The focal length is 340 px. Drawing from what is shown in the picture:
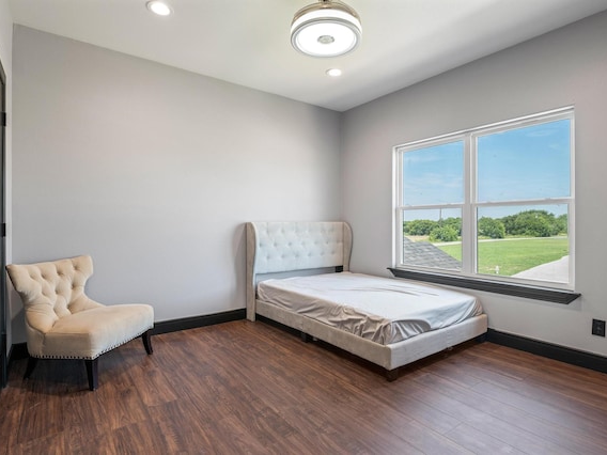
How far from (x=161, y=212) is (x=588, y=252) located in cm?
387

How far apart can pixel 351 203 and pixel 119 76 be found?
3.16m

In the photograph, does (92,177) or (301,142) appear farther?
(301,142)

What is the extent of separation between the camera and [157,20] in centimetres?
277

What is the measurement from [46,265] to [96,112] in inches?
57.8

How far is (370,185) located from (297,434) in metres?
3.35

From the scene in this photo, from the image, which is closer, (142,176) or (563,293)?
(563,293)

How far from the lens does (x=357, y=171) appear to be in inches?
189

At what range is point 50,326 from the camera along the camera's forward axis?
2.39 metres

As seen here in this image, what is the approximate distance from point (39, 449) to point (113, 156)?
2438 millimetres

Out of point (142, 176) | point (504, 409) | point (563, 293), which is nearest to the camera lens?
point (504, 409)

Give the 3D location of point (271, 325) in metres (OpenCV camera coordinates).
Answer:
(-0.36, 1.12, 3.89)

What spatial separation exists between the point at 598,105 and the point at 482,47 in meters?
1.09

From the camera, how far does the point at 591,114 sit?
8.94ft

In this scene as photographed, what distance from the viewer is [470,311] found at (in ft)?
10.5

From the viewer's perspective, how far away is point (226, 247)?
3993 mm

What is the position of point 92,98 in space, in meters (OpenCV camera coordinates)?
(-1.98, -1.21, 3.18)

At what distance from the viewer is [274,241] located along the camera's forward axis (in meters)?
4.19

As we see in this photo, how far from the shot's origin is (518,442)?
5.97 ft

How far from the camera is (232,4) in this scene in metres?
2.55

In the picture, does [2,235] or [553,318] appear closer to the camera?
[2,235]

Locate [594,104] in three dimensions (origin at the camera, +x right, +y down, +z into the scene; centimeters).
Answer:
(231, -98, 271)

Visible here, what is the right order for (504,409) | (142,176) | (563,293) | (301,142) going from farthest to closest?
(301,142)
(142,176)
(563,293)
(504,409)
